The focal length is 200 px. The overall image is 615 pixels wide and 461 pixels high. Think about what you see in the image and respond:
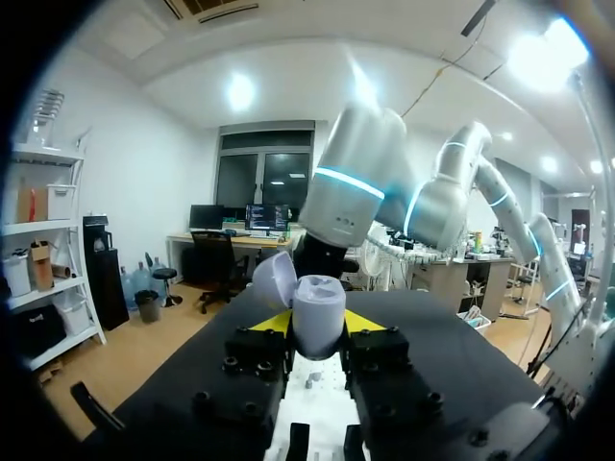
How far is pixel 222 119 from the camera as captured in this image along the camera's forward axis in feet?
8.109

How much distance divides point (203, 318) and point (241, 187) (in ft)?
6.864

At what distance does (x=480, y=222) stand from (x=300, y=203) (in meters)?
2.947

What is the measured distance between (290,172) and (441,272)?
245.0 centimetres

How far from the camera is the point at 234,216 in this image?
3.054 metres

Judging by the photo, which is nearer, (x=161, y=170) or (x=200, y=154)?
(x=161, y=170)

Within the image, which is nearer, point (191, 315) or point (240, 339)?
point (240, 339)

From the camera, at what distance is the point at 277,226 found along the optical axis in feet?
8.282

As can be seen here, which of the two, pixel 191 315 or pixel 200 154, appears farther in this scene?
pixel 200 154

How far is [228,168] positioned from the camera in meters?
3.010

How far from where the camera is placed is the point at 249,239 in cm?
230.8

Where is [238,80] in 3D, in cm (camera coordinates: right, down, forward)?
(-83.1, -165.5, 157.4)

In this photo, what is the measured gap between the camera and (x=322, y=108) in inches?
91.00

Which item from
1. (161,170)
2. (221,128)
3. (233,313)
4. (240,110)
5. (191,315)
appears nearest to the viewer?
(233,313)

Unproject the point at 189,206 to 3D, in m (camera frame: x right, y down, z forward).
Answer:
(-1.954, -0.431, 2.663)

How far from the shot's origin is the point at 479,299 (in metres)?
1.440

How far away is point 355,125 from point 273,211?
2379mm

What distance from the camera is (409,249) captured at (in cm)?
180.0

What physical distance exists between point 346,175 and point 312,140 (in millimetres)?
2937

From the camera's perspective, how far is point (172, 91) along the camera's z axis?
1.452 meters

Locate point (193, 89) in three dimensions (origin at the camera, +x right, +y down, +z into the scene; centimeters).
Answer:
(-141.7, -167.4, 155.2)

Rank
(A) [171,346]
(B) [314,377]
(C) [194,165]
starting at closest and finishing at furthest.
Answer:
(B) [314,377] < (A) [171,346] < (C) [194,165]

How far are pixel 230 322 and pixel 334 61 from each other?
6.805 ft
